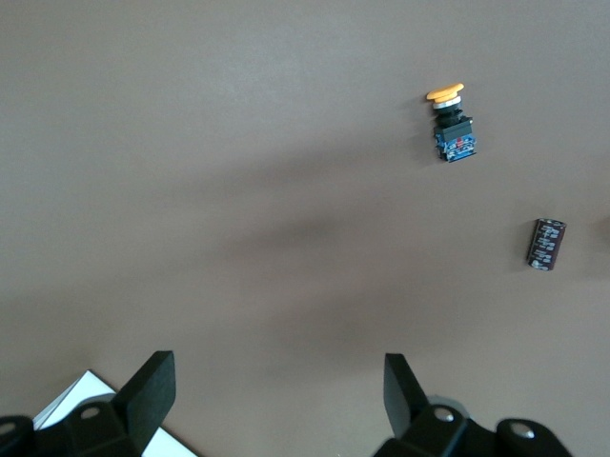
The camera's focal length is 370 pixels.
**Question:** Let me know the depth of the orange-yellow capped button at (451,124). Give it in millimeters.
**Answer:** 408 mm.

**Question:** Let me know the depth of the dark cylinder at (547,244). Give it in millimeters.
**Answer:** 458 mm.

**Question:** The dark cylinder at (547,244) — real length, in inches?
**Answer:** 2.6 in.

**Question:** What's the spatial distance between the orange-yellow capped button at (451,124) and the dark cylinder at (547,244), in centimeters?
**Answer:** 20.2 cm.

